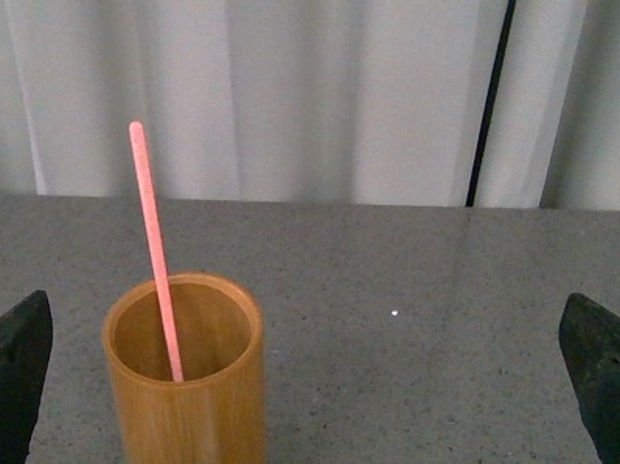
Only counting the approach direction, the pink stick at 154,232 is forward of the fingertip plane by 19.5 centimeters.
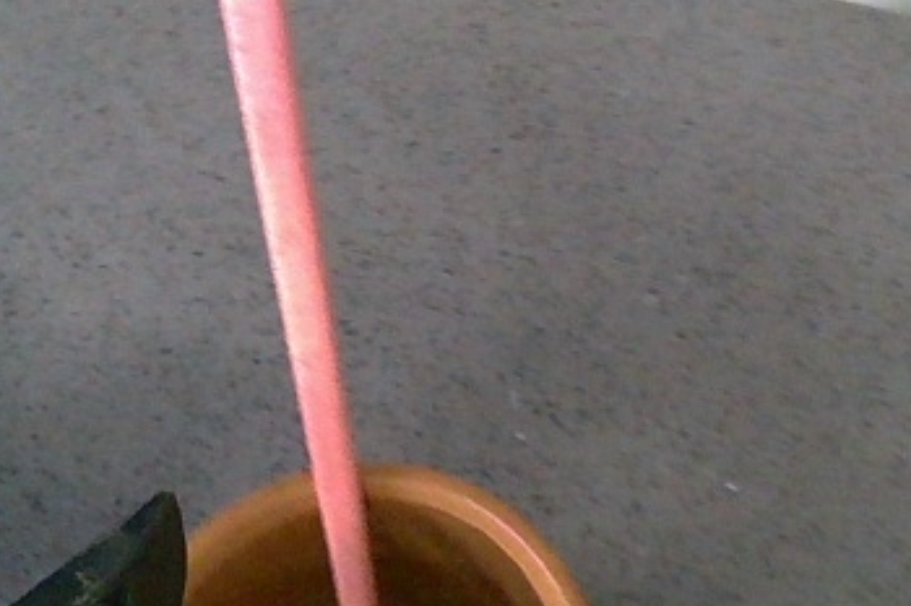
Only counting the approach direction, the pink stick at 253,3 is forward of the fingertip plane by 5.2 centimeters.
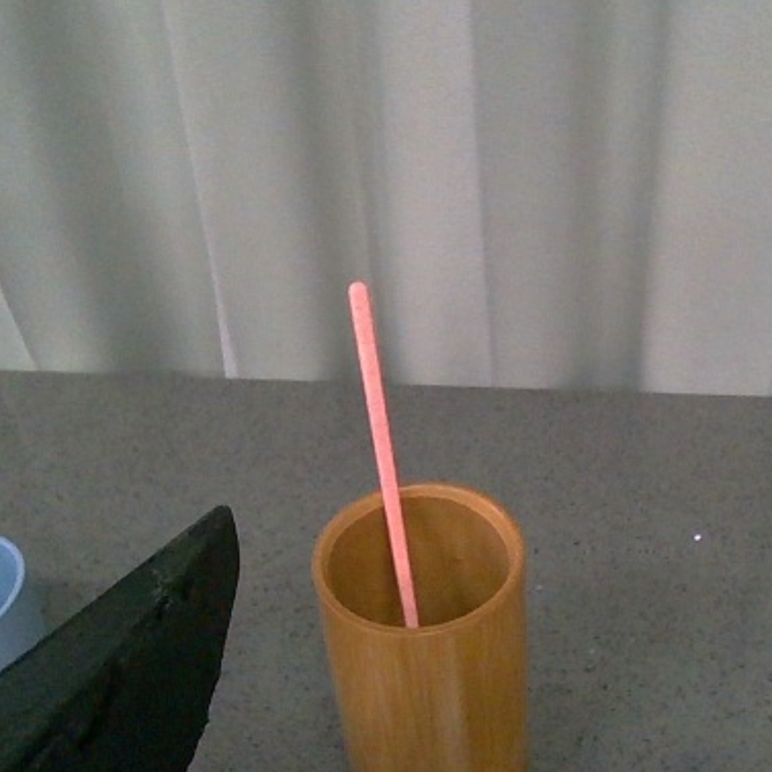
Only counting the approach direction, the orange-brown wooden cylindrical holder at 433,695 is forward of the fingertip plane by 11.4 centimeters.
